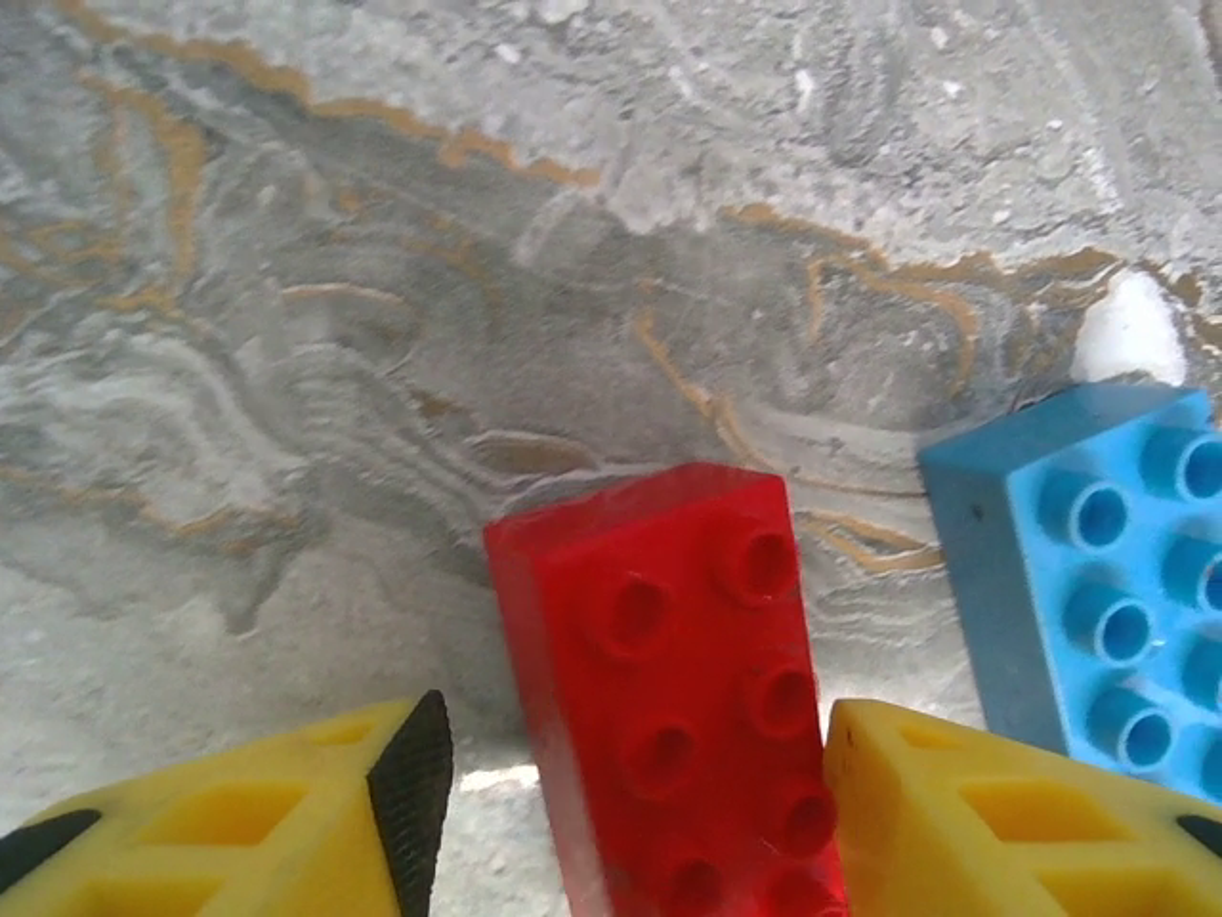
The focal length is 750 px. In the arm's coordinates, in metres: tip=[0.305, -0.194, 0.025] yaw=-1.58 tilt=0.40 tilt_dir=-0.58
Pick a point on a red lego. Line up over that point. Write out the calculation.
Red lego: at (652, 593)
Going straight down, the gripper lands at: (630, 741)
Gap right in the picture ≈ 0.000 m
Gap up in the picture ≈ 0.023 m
Picture right, in the arm's axes = (cos(yaw), sin(yaw)) = (cos(-1.58), sin(-1.58)) = (-0.009, -1.000)
Picture up, in the arm's axes = (-sin(yaw), cos(yaw)) = (1.000, -0.009)
Move = gap right * picture right + gap up * picture up = 0.000 * (-0.009, -1.000) + 0.023 * (1.000, -0.009) = (0.023, 0.000) m
New position = tip + move = (0.305, -0.194) + (0.023, 0.000) = (0.328, -0.194) m
Distance to move = sqrt(0.023^2 + 0.000^2) = 0.023 m
Lined up to begin with (within 0.02 m)? 0.023 >= 0.02, so no
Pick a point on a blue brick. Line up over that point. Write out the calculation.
Blue brick: at (1079, 505)
Going straight down, the gripper lands at: (630, 741)
Gap right in the picture ≈ 0.054 m
Gap up in the picture ≈ 0.029 m
Picture right, in the arm's axes = (cos(yaw), sin(yaw)) = (cos(-1.58), sin(-1.58)) = (-0.009, -1.000)
Picture up, in the arm's axes = (-sin(yaw), cos(yaw)) = (1.000, -0.009)
Move = gap right * picture right + gap up * picture up = 0.054 * (-0.009, -1.000) + 0.029 * (1.000, -0.009) = (0.029, -0.054) m
New position = tip + move = (0.305, -0.194) + (0.029, -0.054) = (0.334, -0.248) m
Distance to move = sqrt(0.029^2 + (-0.054)^2) = 0.061 m
Lined up to begin with (within 0.02 m)? 0.061 >= 0.02, so no
